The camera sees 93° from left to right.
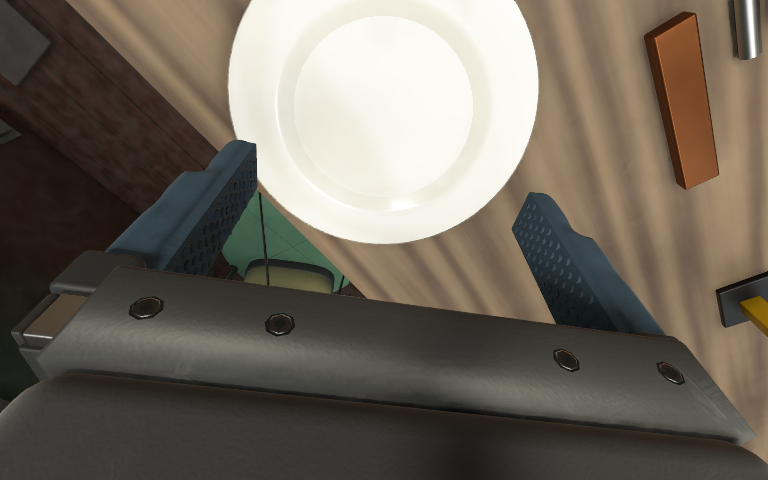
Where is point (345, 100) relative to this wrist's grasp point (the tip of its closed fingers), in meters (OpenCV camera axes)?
(-0.037, -0.099, 0.162)

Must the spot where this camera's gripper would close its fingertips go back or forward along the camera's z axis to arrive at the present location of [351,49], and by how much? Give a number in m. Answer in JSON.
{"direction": "forward", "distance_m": 0.138}

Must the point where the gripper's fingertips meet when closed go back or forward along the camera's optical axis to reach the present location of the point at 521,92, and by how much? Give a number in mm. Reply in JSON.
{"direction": "forward", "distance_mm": 146}

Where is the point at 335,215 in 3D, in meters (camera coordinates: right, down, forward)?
(-0.050, -0.025, 0.370)

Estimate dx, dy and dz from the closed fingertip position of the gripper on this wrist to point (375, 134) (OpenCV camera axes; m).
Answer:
(-0.012, -0.075, 0.180)

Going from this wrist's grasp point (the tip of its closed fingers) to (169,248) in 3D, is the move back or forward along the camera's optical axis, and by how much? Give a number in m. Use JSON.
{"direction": "back", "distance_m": 0.065}

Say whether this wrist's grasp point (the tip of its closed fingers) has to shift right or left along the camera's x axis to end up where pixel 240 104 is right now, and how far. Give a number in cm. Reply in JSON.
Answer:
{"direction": "left", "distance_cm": 12.4}

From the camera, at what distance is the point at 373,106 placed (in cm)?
31.6

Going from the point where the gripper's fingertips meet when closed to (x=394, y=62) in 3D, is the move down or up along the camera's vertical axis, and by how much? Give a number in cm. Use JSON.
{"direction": "up", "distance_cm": 12.3}

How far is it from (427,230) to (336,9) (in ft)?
0.694

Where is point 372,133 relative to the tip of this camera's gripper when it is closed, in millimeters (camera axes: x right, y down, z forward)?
(-15, -76, 179)

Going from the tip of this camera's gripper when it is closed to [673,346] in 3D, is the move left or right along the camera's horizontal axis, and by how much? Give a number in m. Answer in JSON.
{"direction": "right", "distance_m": 0.054}

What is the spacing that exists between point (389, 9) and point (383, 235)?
0.663ft

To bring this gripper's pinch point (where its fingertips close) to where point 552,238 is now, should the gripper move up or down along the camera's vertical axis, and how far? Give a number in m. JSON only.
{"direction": "down", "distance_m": 0.021}

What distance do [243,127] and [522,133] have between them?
243mm

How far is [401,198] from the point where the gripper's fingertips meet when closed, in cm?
21.8

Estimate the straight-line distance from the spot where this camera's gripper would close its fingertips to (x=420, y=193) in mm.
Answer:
217

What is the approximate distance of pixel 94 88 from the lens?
1073 mm

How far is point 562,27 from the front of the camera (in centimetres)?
28.4

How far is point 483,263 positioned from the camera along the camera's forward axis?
0.430 m
